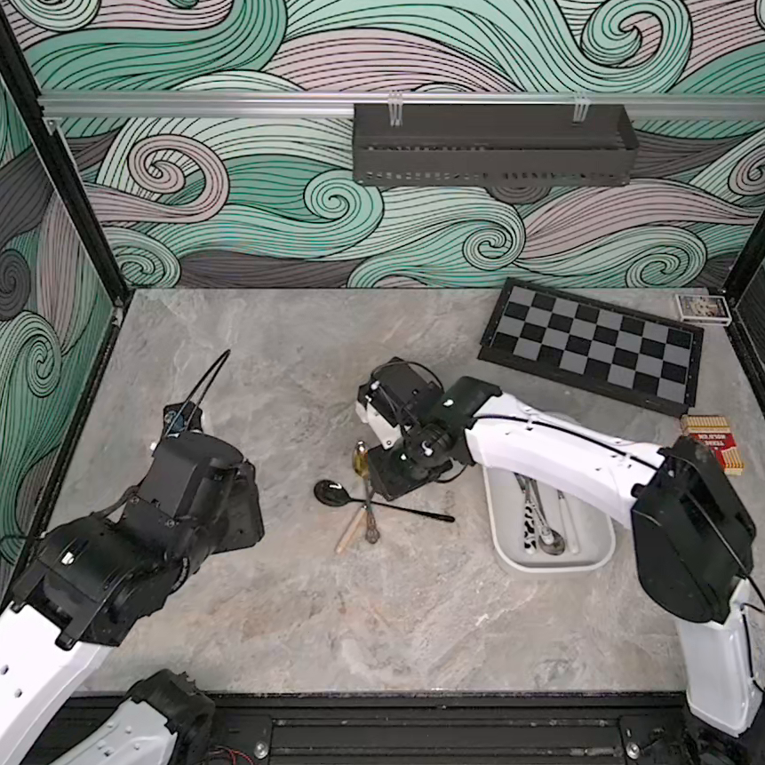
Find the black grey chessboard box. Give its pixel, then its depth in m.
(555, 334), 1.124 m
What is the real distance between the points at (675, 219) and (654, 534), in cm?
83.0
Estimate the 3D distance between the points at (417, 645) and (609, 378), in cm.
51.8
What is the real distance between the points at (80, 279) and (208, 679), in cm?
72.0
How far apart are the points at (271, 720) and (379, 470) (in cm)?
32.3
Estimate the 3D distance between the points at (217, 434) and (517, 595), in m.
0.517
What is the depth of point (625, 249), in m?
1.217
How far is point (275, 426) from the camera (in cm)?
105.0
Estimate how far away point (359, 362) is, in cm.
113.4
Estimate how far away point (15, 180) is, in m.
0.955
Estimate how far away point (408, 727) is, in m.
0.780
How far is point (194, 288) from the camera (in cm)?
127.0
